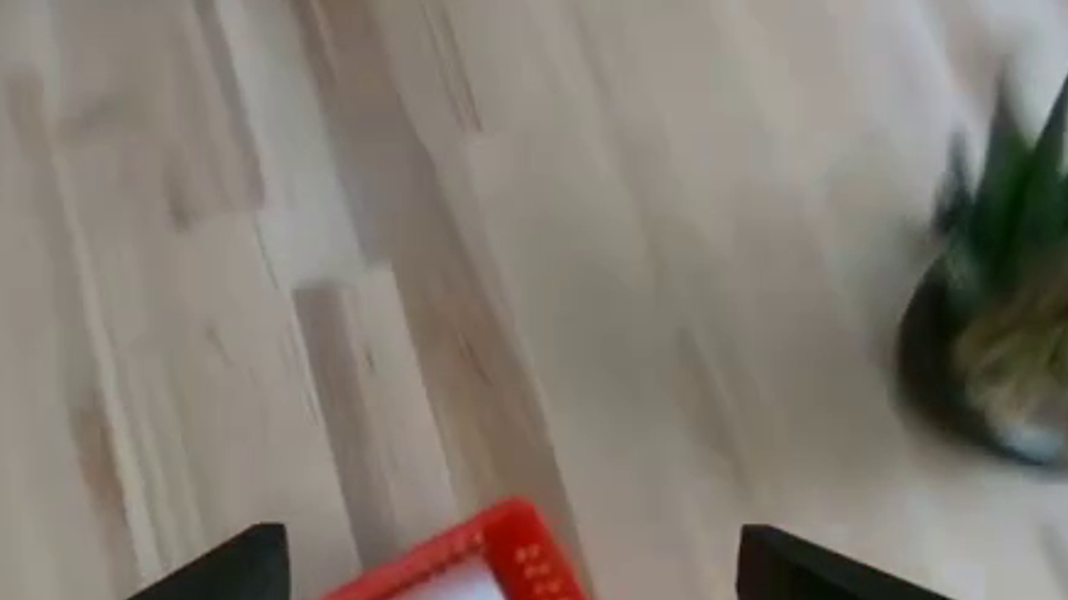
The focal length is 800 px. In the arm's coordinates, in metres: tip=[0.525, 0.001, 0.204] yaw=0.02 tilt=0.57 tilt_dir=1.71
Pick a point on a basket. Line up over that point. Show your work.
Basket: at (503, 535)
Going straight down, the gripper lands at: (515, 573)
Gap right in the image ≈ -0.004 m
Gap up in the image ≈ 0.013 m
Image right, in the arm's axes = (cos(yaw), sin(yaw)) = (cos(0.02), sin(0.02)) = (1.000, 0.020)
Image up, in the arm's axes = (-sin(yaw), cos(yaw)) = (-0.020, 1.000)
Move = gap right * image right + gap up * image up = -0.004 * (1.000, 0.020) + 0.013 * (-0.020, 1.000) = (-0.004, 0.013) m
Target = tip + move = (0.525, 0.001) + (-0.004, 0.013) = (0.521, 0.014) m
Length of the move = sqrt((-0.004)^2 + 0.013^2) = 0.014 m
Already lined up (within 0.02 m)? 0.014 < 0.02, so yes
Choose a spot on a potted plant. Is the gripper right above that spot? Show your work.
Potted plant: at (1059, 331)
Going straight down, the gripper lands at: (515, 573)
Gap right in the image ≈ 0.168 m
Gap up in the image ≈ 0.073 m
Image right, in the arm's axes = (cos(yaw), sin(yaw)) = (cos(0.02), sin(0.02)) = (1.000, 0.020)
Image up, in the arm's axes = (-sin(yaw), cos(yaw)) = (-0.020, 1.000)
Move = gap right * image right + gap up * image up = 0.168 * (1.000, 0.020) + 0.073 * (-0.020, 1.000) = (0.167, 0.076) m
Target = tip + move = (0.525, 0.001) + (0.167, 0.076) = (0.692, 0.077) m
Length of the move = sqrt(0.167^2 + 0.076^2) = 0.183 m
Lined up (within 0.02 m)? 0.183 >= 0.02, so no
